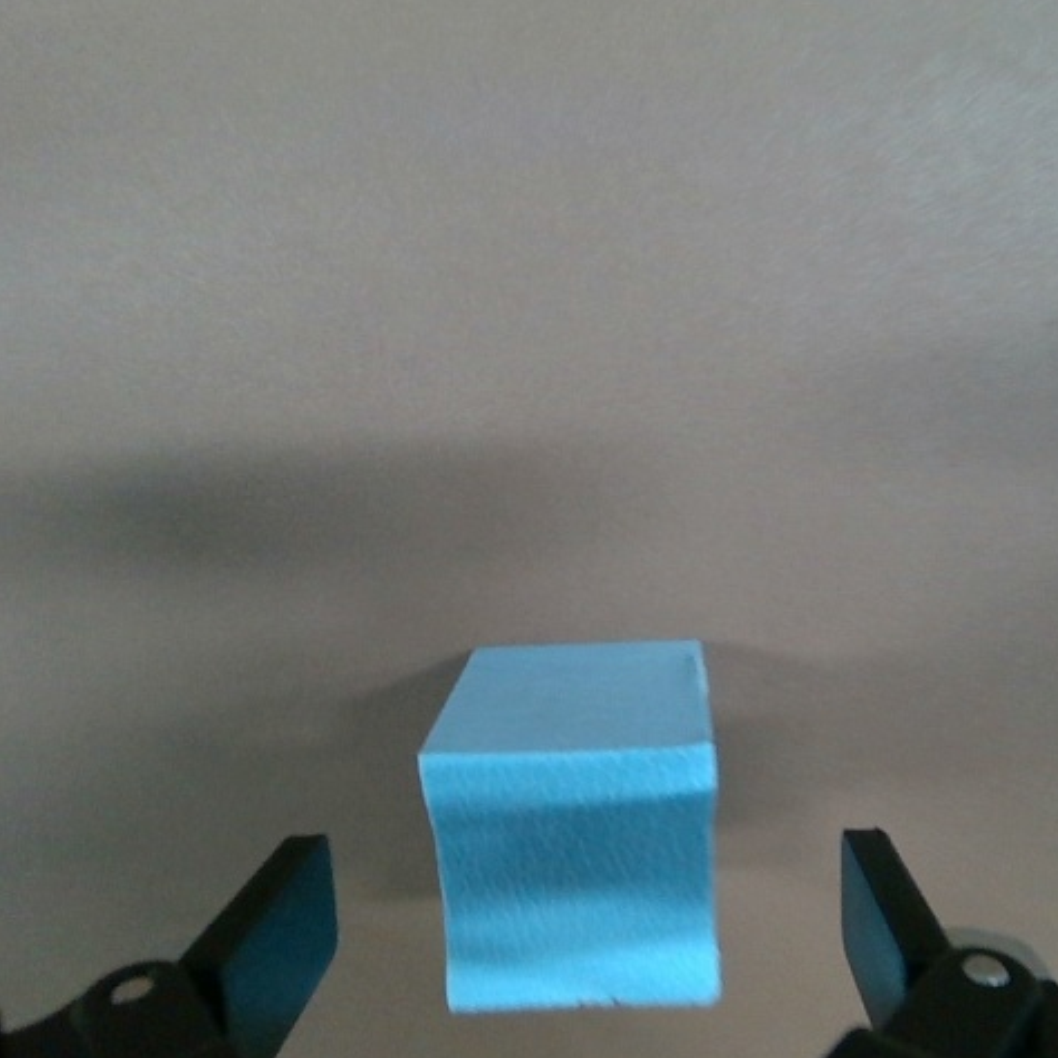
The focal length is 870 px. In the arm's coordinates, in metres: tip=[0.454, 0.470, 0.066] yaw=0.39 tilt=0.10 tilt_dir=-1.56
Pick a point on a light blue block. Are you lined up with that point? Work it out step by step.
Light blue block: at (576, 822)
Where the gripper would land: (589, 849)
Error right in the image ≈ -0.002 m
Error up in the image ≈ 0.009 m
Image right, in the arm's axes = (cos(yaw), sin(yaw)) = (cos(0.39), sin(0.39)) = (0.925, 0.380)
Image up, in the arm's axes = (-sin(yaw), cos(yaw)) = (-0.380, 0.925)
Move = error right * image right + error up * image up = -0.002 * (0.925, 0.380) + 0.009 * (-0.380, 0.925) = (-0.005, 0.008) m
Goal = tip + move = (0.454, 0.470) + (-0.005, 0.008) = (0.449, 0.478) m
Length of the move = sqrt((-0.005)^2 + 0.008^2) = 0.009 m
Lined up (within 0.02 m)? 0.009 < 0.02, so yes
